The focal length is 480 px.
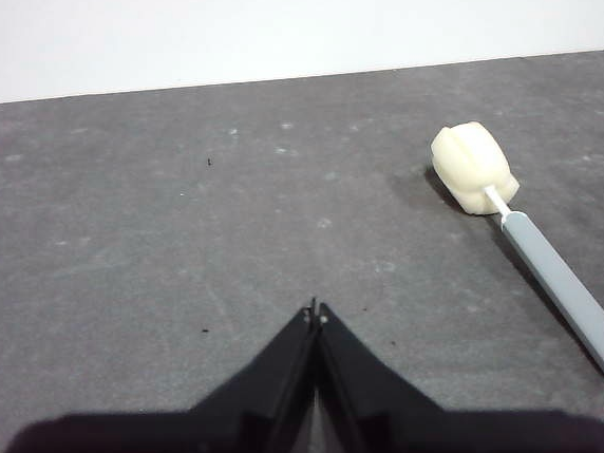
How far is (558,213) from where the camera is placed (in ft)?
1.267

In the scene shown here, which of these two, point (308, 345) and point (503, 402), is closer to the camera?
point (308, 345)

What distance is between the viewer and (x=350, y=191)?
0.432m

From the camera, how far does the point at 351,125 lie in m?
0.565

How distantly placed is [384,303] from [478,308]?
58 mm

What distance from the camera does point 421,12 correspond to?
27.41 inches

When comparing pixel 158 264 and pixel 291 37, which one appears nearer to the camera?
pixel 158 264

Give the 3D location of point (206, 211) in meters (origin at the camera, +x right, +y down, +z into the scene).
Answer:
(-0.081, -0.013, 0.411)

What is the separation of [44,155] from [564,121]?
57.9 cm

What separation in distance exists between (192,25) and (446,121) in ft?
1.201

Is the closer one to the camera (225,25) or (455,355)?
(455,355)

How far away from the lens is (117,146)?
535 millimetres

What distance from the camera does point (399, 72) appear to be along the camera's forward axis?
73.4 cm

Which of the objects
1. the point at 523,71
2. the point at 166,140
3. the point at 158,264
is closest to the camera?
the point at 158,264

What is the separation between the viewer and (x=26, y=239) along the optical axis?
38.6 cm

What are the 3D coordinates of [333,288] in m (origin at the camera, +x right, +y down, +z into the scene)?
(0.021, 0.042, 0.319)

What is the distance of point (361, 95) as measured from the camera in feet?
2.134

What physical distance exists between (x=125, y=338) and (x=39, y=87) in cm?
52.8

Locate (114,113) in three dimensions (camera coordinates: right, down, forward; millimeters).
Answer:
(-241, -146, 626)

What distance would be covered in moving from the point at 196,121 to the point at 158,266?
0.288 m

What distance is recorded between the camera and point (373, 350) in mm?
274

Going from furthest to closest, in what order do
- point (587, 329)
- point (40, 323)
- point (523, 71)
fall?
point (523, 71), point (40, 323), point (587, 329)

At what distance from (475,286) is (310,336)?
234 millimetres
